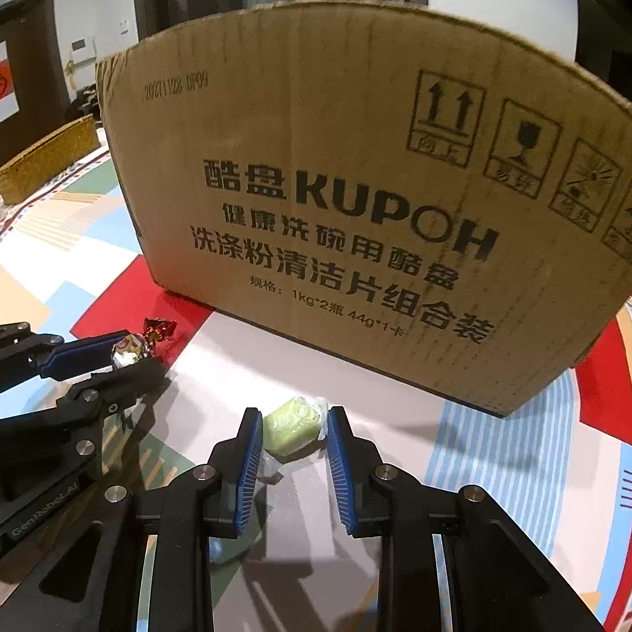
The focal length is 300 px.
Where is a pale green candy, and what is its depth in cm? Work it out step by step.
Location: (293, 424)
Opposite edges: (277, 408), (303, 447)
Apparent span = √((303 - 277)² + (447 - 408)²) = 47 px
Actual span ≈ 2.0 cm
Depth = focal length · actual span / apparent span = 300 · 2.0 / 47 = 12.8 cm
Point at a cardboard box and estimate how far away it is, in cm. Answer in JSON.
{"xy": [409, 191], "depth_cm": 7.3}
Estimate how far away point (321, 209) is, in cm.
9.1
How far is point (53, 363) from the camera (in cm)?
11.1
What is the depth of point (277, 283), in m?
0.13
